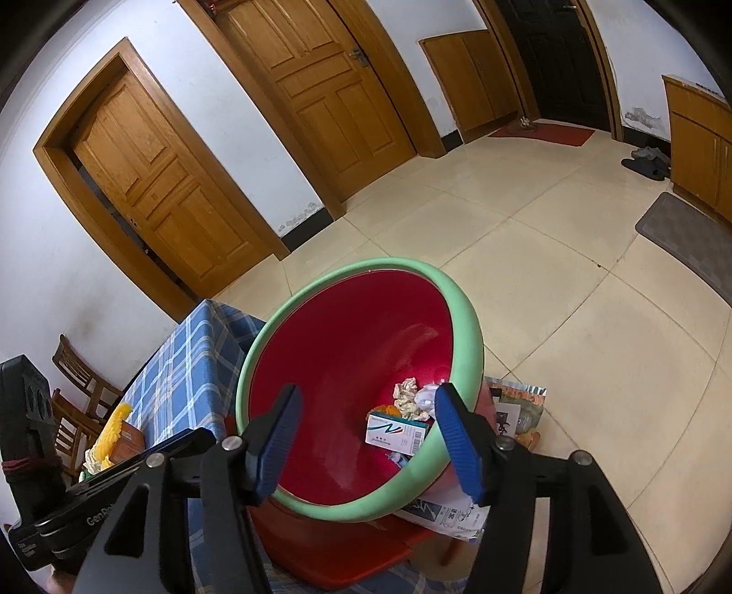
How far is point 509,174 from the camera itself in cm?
123.7

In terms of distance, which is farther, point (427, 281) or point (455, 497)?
point (455, 497)

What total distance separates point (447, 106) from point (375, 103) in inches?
20.55

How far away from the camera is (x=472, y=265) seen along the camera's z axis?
96.5cm

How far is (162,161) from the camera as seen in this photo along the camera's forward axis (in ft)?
4.17

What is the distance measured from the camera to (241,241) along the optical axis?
1832 millimetres

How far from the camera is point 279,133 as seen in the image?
132.3 cm

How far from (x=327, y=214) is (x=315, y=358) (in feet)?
5.16

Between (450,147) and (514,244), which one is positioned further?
(450,147)

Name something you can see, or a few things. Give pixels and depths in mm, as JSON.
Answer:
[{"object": "basin", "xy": [471, 329], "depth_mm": 164}, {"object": "red stool", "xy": [343, 548], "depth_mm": 212}, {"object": "box", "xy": [395, 433], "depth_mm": 377}]

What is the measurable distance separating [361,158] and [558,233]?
148.6 cm

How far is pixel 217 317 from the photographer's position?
423 mm

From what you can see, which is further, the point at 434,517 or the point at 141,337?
the point at 141,337

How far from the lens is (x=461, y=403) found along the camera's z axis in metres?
0.10

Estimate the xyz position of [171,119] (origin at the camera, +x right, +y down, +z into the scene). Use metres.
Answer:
(-1.109, -1.124, 0.990)

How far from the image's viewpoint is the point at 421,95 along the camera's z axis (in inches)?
56.66

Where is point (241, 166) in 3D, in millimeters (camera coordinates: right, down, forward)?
(-735, -884, 1350)

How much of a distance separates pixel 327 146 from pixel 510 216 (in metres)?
1.32
